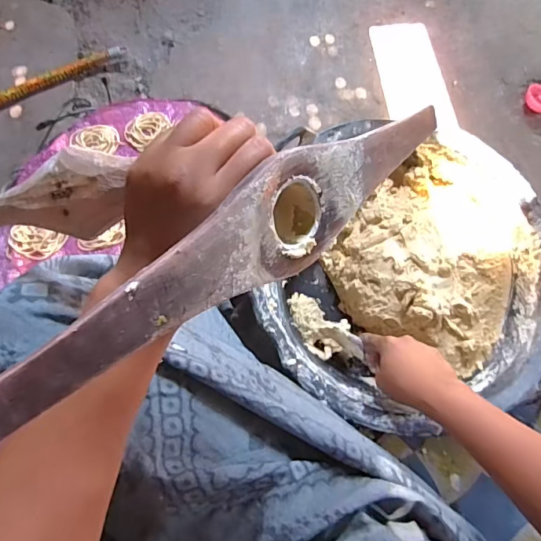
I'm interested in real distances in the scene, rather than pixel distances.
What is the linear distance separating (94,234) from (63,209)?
2.9 centimetres

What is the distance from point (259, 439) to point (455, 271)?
39.6cm

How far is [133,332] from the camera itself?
0.190m

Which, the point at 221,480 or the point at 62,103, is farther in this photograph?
the point at 62,103

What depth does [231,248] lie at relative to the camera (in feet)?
0.708

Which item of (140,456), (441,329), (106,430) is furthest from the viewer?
(441,329)

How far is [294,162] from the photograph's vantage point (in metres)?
0.234

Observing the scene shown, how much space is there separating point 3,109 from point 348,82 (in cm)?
67.0

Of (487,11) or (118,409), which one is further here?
(487,11)

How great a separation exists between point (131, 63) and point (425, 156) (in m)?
0.624

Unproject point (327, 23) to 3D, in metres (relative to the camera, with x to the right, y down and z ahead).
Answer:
(0.121, -0.524, 0.889)

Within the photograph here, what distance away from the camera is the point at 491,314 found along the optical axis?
652 millimetres

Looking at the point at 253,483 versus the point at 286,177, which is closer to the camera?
the point at 286,177

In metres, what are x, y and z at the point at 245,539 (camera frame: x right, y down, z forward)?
(-0.018, 0.201, 0.382)

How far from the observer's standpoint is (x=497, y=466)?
1.432ft

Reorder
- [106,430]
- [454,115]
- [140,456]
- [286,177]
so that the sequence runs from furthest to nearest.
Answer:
[454,115] → [140,456] → [106,430] → [286,177]

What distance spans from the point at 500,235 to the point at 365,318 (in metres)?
0.238

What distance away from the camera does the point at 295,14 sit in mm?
899

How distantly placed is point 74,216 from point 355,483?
0.314 meters

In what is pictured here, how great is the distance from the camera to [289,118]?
0.836 meters

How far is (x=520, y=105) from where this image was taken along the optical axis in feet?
2.741

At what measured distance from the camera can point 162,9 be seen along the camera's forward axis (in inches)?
36.64

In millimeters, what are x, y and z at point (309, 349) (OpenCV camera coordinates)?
(60, 111, 686)
